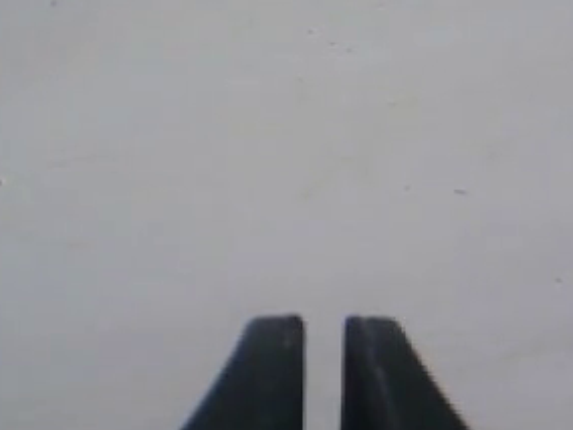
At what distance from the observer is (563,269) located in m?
0.311

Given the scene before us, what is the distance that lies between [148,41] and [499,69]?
11.6 cm

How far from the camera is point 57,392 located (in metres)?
0.362

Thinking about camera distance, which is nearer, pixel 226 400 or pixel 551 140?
pixel 226 400

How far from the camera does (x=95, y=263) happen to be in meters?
0.350

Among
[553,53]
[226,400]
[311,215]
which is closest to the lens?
[226,400]

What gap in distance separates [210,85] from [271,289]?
0.071 metres

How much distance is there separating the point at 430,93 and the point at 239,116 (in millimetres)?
64

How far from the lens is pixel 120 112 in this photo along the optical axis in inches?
13.29

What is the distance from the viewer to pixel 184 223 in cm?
33.9

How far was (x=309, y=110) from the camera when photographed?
1.055 feet

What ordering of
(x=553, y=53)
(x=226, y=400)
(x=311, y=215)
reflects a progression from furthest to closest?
(x=311, y=215) → (x=553, y=53) → (x=226, y=400)

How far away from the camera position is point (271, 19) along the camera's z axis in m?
0.319

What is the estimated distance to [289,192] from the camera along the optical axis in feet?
1.076

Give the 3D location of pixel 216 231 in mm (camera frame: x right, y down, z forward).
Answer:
(-23, 5, 337)

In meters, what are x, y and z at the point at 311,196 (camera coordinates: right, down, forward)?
(0.008, -0.006, 0.326)

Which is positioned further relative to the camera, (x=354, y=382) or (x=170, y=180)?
(x=170, y=180)

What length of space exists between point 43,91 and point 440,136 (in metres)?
0.137

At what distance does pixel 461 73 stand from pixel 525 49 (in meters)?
0.021

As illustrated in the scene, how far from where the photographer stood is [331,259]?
12.93 inches

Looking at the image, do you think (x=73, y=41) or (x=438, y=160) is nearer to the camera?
(x=438, y=160)

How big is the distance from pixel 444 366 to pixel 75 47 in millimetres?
163

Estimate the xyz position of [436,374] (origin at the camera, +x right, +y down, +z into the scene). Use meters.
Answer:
(0.049, 0.051, 0.327)
